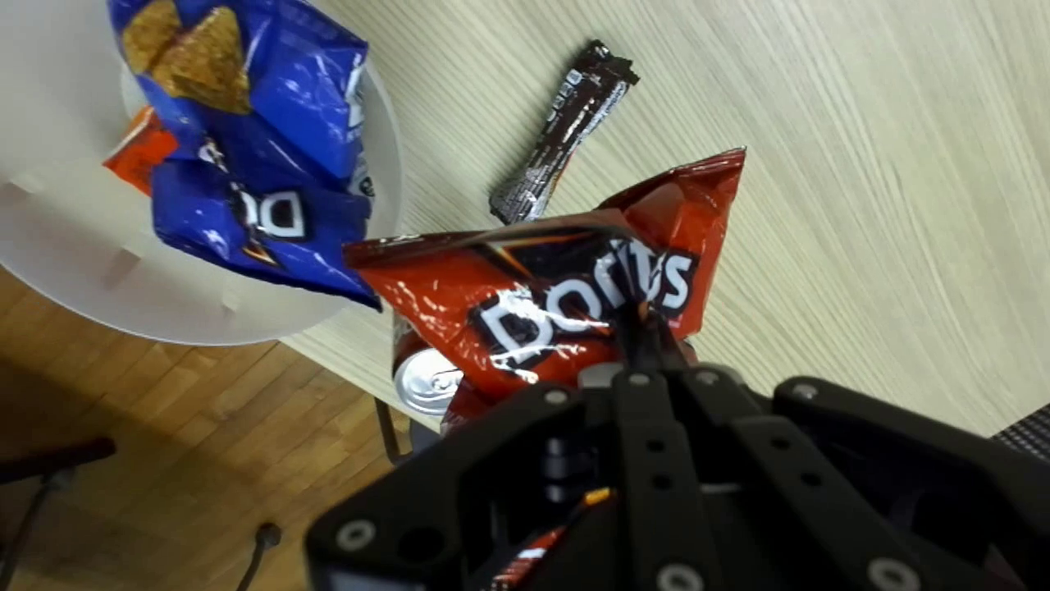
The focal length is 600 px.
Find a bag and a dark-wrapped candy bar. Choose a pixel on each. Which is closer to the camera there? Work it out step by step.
Bag: pixel (443, 295), depth ≈ 16.3 cm
Dark-wrapped candy bar: pixel (566, 135), depth ≈ 36.7 cm
Compare the depths: 16.3 < 36.7
Answer: bag
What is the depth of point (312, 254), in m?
0.263
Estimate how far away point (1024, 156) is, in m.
0.445
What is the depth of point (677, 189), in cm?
17.5
